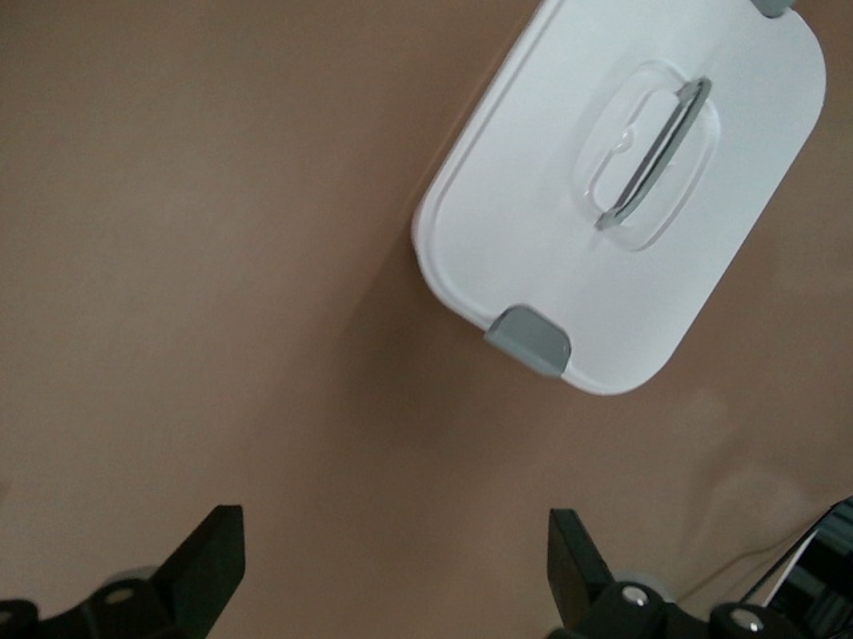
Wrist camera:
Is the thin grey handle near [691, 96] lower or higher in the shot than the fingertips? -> Higher.
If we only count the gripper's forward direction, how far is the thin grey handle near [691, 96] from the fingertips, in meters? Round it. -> 0.22 m.
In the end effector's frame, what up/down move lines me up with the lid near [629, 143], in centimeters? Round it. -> 17 cm up.
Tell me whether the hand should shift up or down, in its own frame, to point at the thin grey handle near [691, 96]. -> Up.
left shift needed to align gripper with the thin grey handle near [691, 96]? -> No.
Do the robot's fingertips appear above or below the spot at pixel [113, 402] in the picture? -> Below.
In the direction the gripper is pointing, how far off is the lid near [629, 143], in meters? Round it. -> 0.22 m.
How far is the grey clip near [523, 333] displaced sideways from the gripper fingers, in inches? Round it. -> 3 in right.
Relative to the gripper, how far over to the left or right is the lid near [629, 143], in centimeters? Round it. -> 15 cm right.
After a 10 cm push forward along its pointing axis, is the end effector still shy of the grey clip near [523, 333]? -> Yes.
